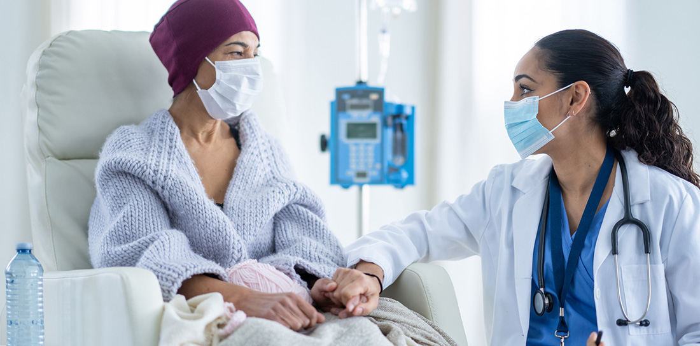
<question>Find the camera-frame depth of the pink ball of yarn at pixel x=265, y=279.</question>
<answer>1370 millimetres</answer>
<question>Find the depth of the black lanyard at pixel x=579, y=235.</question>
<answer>1446 millimetres</answer>
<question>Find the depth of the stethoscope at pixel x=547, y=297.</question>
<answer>1427 millimetres</answer>
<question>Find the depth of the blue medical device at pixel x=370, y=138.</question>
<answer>2082 millimetres</answer>
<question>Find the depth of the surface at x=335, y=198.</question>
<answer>2626 millimetres</answer>
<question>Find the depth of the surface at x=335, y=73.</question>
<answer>2599 millimetres</answer>
